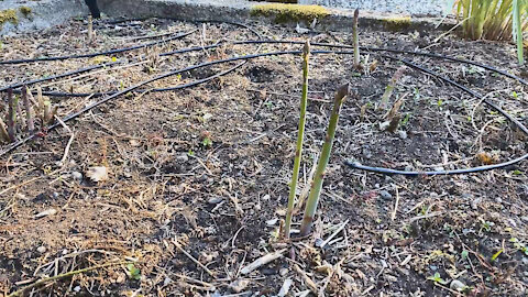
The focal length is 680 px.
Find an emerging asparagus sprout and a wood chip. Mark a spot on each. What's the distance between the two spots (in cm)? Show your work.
Emerging asparagus sprout: at (299, 145), depth ≈ 80.1 cm
Wood chip: at (263, 261), depth ≈ 85.2 cm
Offset across the image ≈ 15.1 cm
Depth offset = 85.2 - 80.1 = 5.1 cm
Total distance = √(offset across the image² + depth offset²) = √(15.1² + 5.1²) = 15.9 cm
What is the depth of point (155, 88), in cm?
120.7
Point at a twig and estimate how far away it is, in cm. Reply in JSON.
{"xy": [69, 140], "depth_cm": 104.4}
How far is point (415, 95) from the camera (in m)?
1.194
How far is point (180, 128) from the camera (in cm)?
109.4
